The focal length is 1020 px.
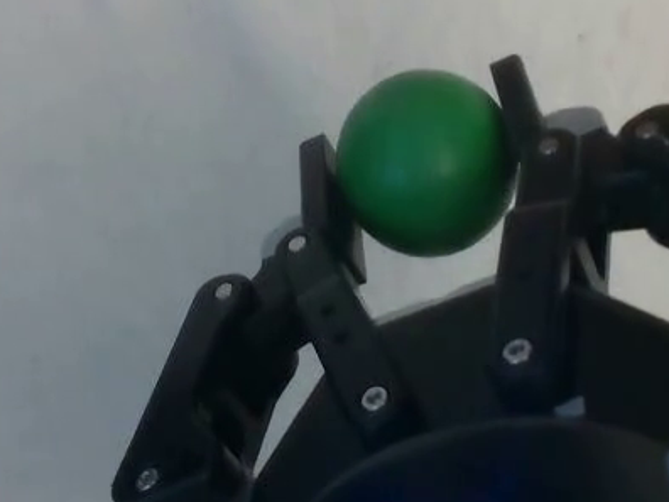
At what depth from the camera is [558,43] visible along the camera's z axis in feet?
1.40

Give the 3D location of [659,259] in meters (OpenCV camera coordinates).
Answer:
(0.149, 0.004, 0.480)

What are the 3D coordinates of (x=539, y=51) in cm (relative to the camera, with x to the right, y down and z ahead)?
(8.4, -8.1, 42.8)

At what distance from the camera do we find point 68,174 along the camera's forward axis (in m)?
0.47

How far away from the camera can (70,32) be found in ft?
1.43

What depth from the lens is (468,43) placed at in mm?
428

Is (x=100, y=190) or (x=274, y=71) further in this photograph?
(x=100, y=190)

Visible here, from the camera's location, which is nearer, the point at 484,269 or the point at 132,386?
the point at 484,269

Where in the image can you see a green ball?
(424,186)

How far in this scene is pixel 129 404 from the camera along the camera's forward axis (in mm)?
549

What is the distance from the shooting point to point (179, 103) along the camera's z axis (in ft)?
1.48

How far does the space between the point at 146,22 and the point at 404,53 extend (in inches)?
4.26

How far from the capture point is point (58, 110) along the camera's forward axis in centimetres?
45.5

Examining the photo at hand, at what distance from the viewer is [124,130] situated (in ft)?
1.50

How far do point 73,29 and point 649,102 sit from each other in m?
0.24

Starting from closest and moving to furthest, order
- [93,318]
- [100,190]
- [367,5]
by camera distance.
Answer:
1. [367,5]
2. [100,190]
3. [93,318]

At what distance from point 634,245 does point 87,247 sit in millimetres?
258

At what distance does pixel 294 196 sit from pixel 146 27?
9.9cm
